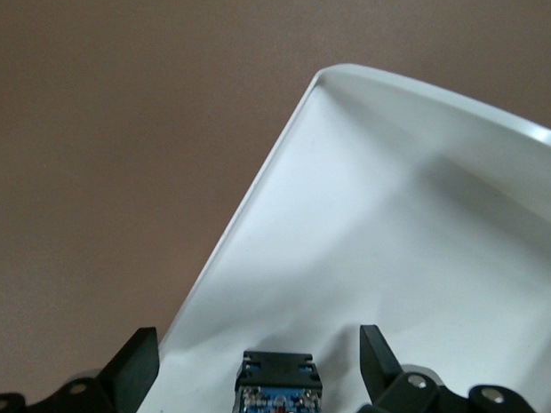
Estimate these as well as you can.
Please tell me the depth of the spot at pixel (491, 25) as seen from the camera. About 29.5 centimetres.
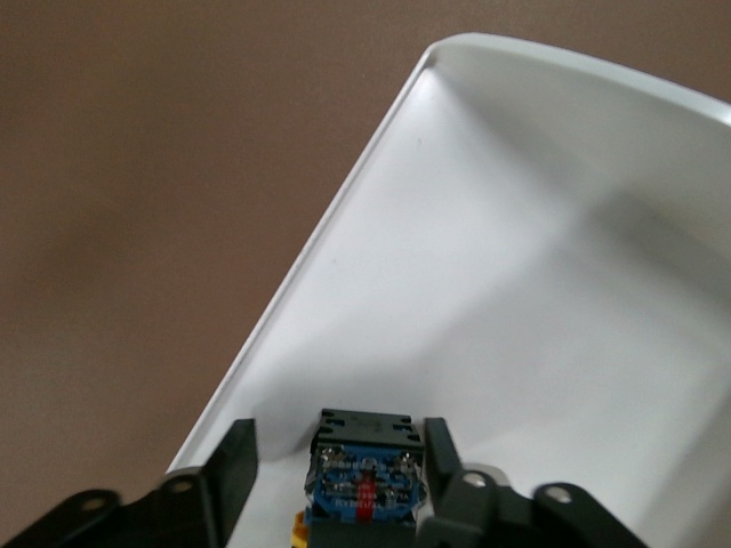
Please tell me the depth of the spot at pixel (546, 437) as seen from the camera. About 17.2 centimetres.
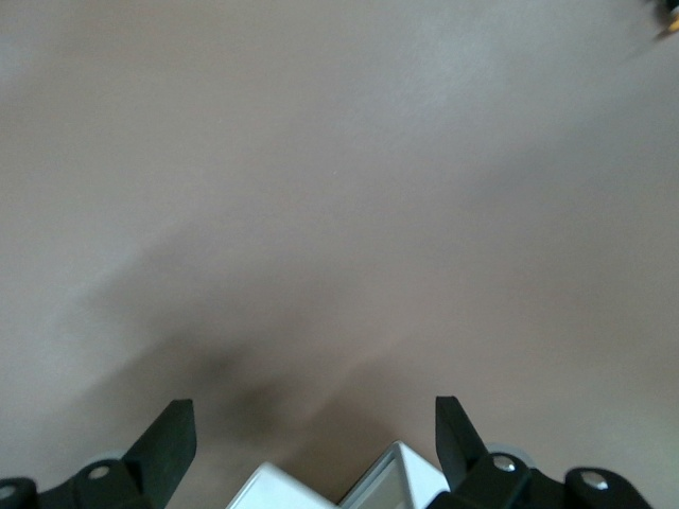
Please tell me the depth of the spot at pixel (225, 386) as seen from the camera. About 47.2 centimetres.
